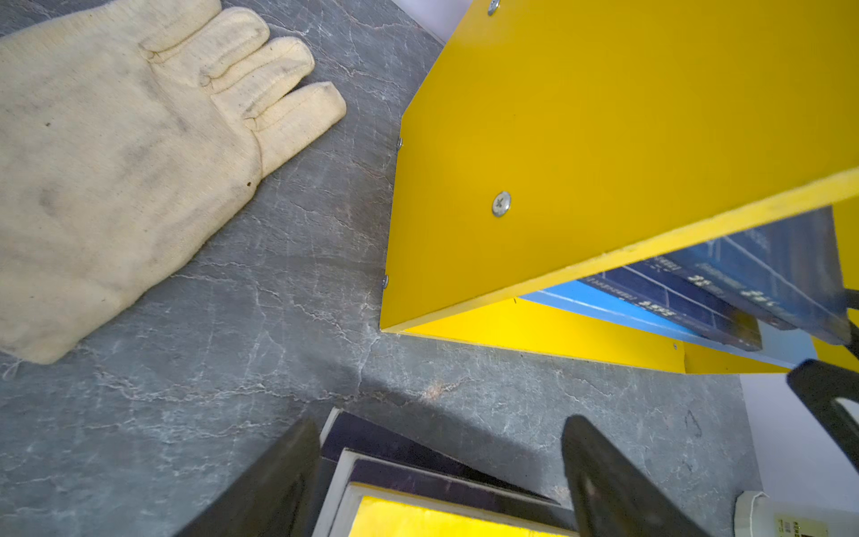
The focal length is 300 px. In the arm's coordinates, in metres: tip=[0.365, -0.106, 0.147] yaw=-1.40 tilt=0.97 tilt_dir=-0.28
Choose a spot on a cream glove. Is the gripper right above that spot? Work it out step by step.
Cream glove: pixel (150, 120)
Spot straight below the gripper: (331, 417)
Gap right in the image ≈ -0.125 m
Gap up in the image ≈ 0.159 m
Image right, in the arm's axes = (cos(yaw), sin(yaw)) = (cos(-1.40), sin(-1.40)) = (0.170, -0.985)
Image up, in the arm's axes = (-sin(yaw), cos(yaw)) = (0.985, 0.170)
Move = gap right · image right + gap up · image up = -0.125 · (0.170, -0.985) + 0.159 · (0.985, 0.170) = (0.135, 0.150) m
Target = tip + move = (0.365, -0.106) + (0.135, 0.150) = (0.500, 0.044) m
Distance to move = √(0.135² + 0.150²) = 0.202 m
Lined up (within 0.02 m)? 0.202 ≥ 0.02, so no
